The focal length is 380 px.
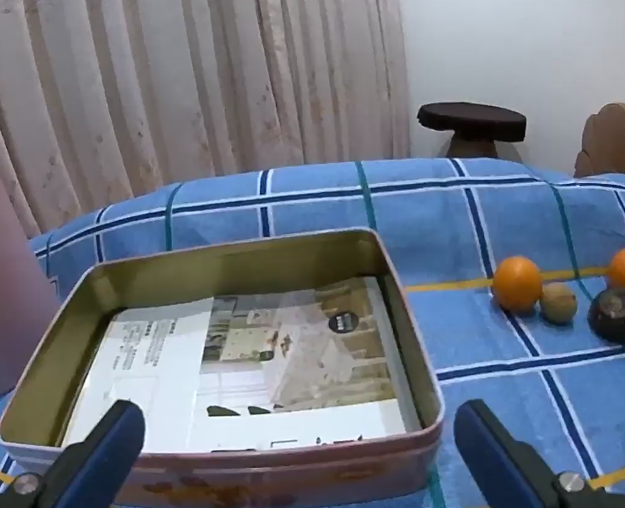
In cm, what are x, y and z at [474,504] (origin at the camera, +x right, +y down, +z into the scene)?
(6.9, 10.1, 11.8)

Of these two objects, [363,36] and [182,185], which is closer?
[182,185]

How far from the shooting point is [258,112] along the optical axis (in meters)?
1.209

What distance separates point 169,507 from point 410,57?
8.411 ft

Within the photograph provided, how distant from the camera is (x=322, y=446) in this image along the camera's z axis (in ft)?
0.358

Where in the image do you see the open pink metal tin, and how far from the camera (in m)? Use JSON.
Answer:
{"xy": [222, 480], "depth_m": 0.115}

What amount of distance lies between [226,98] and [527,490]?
4.213 feet

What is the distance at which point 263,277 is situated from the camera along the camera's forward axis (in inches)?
9.83

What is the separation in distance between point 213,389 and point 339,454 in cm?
10.2

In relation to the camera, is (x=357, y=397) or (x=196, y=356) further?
(x=196, y=356)

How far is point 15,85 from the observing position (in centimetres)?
57.5

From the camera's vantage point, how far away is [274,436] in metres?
0.160

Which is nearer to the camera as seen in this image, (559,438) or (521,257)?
(559,438)

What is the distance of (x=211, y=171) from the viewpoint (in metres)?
1.132

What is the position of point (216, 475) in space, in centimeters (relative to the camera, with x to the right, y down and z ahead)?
(-3.4, 7.9, 11.3)

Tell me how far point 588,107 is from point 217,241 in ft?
8.159

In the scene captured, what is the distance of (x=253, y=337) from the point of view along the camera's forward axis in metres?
0.223

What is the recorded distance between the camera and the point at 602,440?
127 mm
